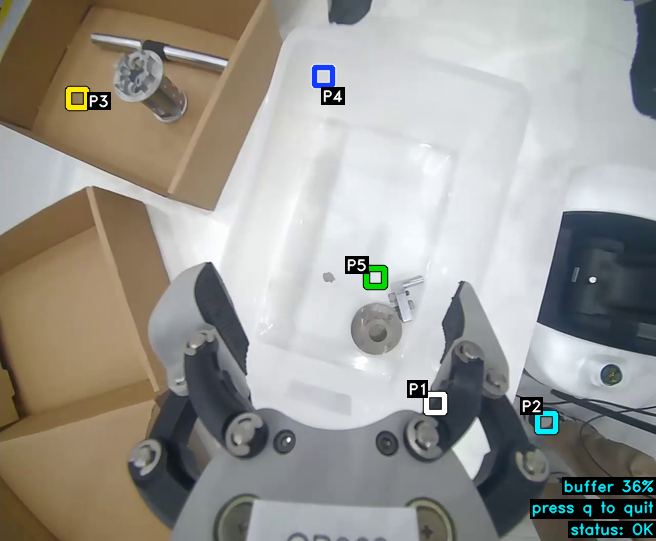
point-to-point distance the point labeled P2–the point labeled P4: 118 cm.
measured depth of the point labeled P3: 28 cm.
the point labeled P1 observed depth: 7 cm.
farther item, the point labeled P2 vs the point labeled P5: The point labeled P2.
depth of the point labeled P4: 27 cm.
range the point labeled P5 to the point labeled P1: 21 cm.
